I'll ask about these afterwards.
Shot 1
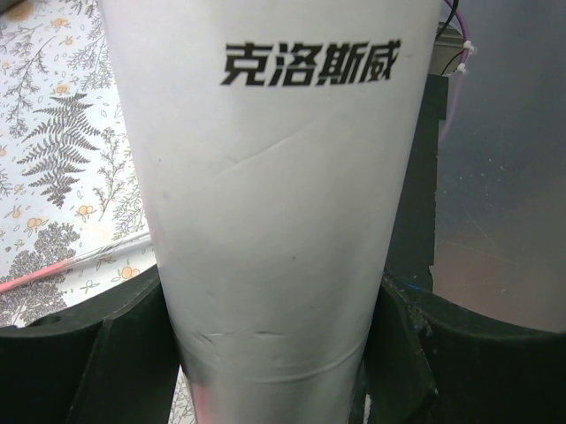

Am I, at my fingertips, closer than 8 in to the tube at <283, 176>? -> yep
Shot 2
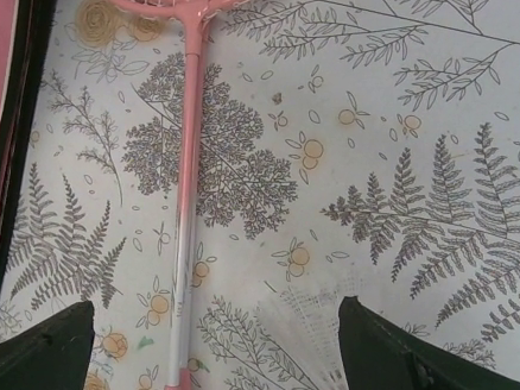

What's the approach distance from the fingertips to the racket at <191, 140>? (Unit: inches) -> Something like 5.3 in.
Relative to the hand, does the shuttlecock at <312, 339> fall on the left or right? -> Right for the shuttlecock at <312, 339>.
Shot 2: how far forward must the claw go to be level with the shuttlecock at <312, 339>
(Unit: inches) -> About 1.9 in along the axis.
